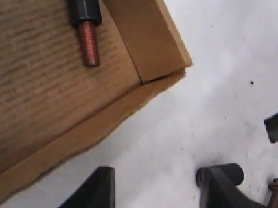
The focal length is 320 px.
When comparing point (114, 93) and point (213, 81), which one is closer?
point (114, 93)

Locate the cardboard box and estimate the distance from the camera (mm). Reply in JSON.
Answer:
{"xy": [26, 80], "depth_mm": 163}

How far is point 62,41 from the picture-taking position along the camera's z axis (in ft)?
0.581

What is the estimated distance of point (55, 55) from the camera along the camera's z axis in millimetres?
174

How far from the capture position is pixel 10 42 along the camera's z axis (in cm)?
16.1

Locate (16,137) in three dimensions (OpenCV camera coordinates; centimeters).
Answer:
(-5.8, 1.6, 15.7)

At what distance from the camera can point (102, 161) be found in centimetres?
18.4

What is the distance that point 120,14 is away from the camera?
195mm

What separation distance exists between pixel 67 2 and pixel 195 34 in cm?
10.4

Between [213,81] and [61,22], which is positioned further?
[213,81]

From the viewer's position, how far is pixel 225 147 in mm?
246

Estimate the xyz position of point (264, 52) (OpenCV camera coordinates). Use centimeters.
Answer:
(11.8, -4.8, 29.6)

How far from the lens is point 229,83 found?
25.9 cm

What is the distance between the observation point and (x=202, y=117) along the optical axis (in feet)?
0.774

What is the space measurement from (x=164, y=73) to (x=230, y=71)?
92 millimetres

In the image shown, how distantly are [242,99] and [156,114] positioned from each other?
9.6 cm

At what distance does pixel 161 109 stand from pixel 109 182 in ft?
0.380

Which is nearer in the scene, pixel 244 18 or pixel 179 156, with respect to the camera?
pixel 179 156
